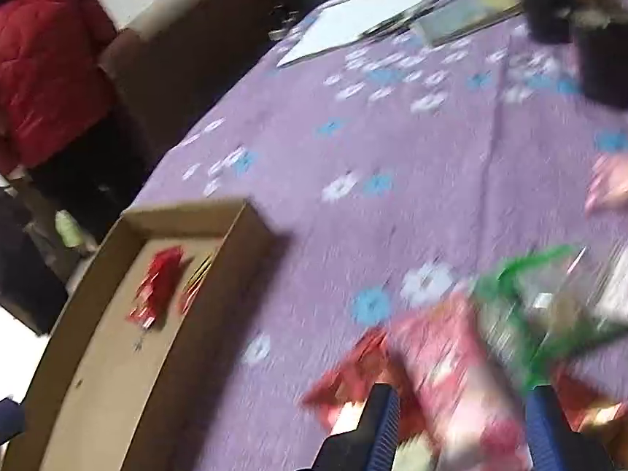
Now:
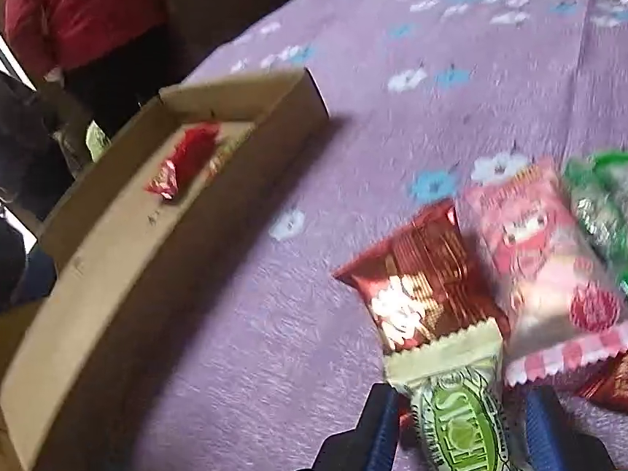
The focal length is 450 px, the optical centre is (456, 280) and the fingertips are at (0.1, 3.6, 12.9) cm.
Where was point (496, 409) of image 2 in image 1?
out of view
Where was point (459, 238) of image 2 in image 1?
[393, 367]
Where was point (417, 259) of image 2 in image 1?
[362, 387]
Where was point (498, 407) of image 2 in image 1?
out of view
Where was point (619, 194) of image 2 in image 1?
[524, 303]
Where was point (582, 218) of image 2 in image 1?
[490, 340]
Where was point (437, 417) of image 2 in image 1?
out of view
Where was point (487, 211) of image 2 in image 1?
[412, 347]
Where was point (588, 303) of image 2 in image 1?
[495, 433]
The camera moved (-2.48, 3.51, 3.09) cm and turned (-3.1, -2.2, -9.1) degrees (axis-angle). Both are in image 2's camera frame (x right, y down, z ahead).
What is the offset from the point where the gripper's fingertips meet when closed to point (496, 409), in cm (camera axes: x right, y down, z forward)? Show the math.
In image 1: out of view, so can't triangulate
Estimated depth: about 11.4 cm
Right of the camera = (x - centre x) * depth / focal length = (496 - 456) * 11.4 / 450 = 1.0 cm
Down from the camera = (y - centre y) * depth / focal length = (409 - 280) * 11.4 / 450 = 3.3 cm
From the fingertips = (right, down, depth) - fingertips = (1.0, 3.3, 11.4) - (0.1, 3.6, 12.9) = (0.9, -0.3, -1.5) cm
If I closed now, would that point be between the fingertips? yes
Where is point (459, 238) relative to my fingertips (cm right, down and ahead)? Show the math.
In image 1: (393, 367)
Lens distortion: small
Without the rotation = (393, 367) rotated by (3.1, 2.2, 9.1) degrees = (400, 332)
Shift in y = 332 - 238 = 94 px
Pixels from centre = 332 - 280 = 52 px
Depth = (focal length * move down - pixels from centre * move ahead) / shift = (450 * 3.51 - 52 * 3.09) / 94 = (1579.5 - 160.68) / 94 = 1418.82 / 94 = 15.1 cm
Right of the camera = (x - centre x) * depth / focal length = (459 - 456) * 15.1 / 450 = 0.1 cm
Down from the camera = (y - centre y) * depth / focal length = (238 - 280) * 15.1 / 450 = -1.4 cm
From the fingertips = (right, down, depth) - fingertips = (0.1, -1.4, 15.1) - (0.1, 3.6, 12.9) = (0.0, -5.0, 2.2) cm
If I closed now, would that point be between the fingertips? no
